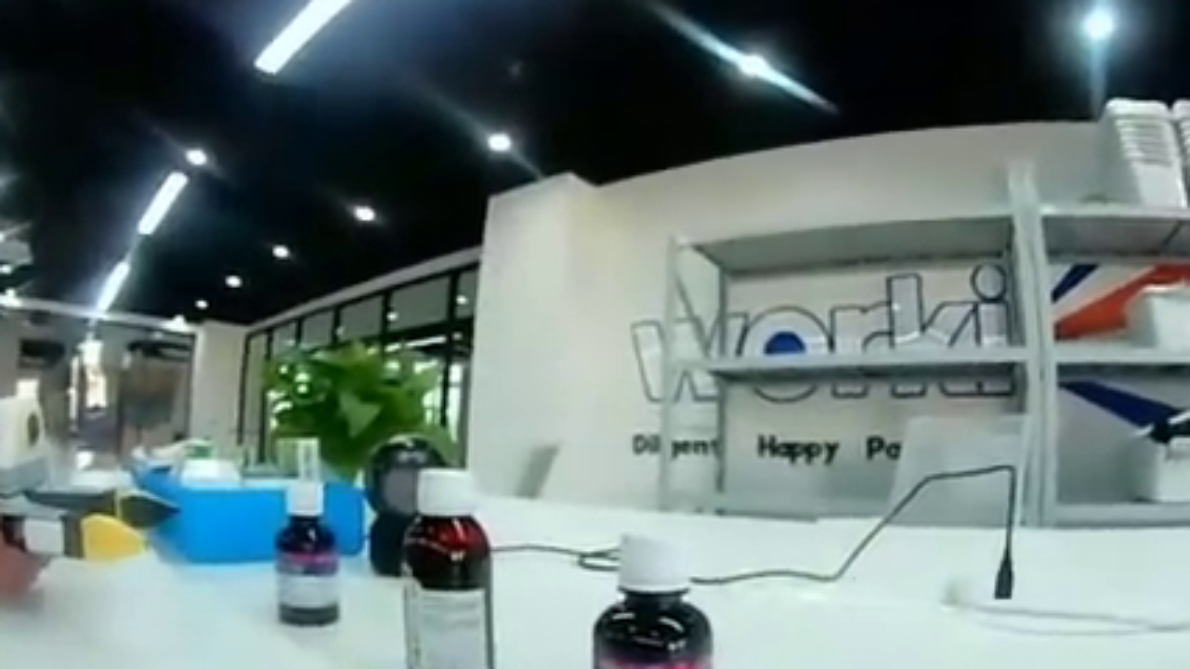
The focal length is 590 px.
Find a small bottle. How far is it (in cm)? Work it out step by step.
Pixel: (650, 636)
Endpoints: (594, 657), (712, 657)
Span in pixels = 712 - 594 = 118 px
True span ≈ 4.3 cm
Depth = focal length * true span / span in pixels = 590 * 4.3 / 118 = 21.5 cm
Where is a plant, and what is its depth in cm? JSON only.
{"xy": [355, 397], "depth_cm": 84.2}
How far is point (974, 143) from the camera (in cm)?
243.8
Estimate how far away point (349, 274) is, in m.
5.09
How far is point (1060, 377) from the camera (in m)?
2.08
